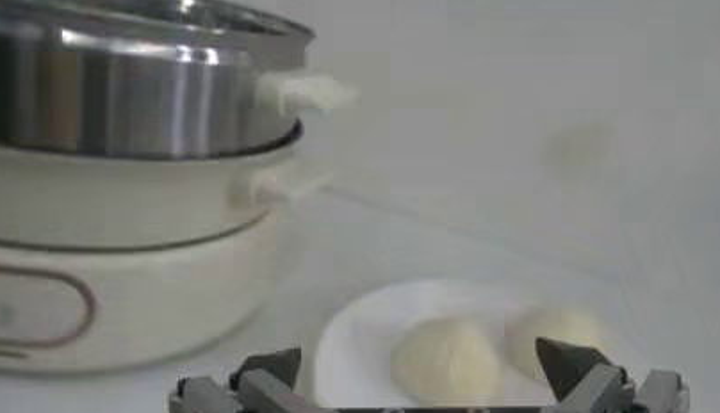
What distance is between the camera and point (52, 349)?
333mm

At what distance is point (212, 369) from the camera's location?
15.59 inches

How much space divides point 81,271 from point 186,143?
0.288 ft

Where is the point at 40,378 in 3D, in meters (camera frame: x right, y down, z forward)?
(-0.183, 0.099, 0.345)

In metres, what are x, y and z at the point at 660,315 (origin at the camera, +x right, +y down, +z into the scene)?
(0.346, 0.126, 0.651)

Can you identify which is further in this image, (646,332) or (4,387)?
(646,332)

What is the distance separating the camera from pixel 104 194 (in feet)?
1.02

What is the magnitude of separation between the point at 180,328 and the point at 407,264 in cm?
32.6

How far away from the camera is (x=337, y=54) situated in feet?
2.37

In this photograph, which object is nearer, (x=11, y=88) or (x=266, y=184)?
(x=11, y=88)

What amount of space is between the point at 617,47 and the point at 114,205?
0.54 m

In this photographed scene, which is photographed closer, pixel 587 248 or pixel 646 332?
pixel 646 332

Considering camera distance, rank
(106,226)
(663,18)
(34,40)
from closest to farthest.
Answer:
(34,40)
(106,226)
(663,18)

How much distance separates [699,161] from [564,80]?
173 mm

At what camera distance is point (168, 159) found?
1.034ft

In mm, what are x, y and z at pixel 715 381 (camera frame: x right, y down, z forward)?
(343, 169, 539)

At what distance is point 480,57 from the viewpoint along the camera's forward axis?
2.205ft

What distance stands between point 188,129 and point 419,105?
1.411 ft

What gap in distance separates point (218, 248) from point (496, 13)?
1.487 feet

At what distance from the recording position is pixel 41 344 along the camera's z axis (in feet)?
1.08

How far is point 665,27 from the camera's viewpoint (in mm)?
605

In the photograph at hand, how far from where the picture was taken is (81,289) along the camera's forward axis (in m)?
0.32

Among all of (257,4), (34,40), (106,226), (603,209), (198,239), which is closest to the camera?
(34,40)
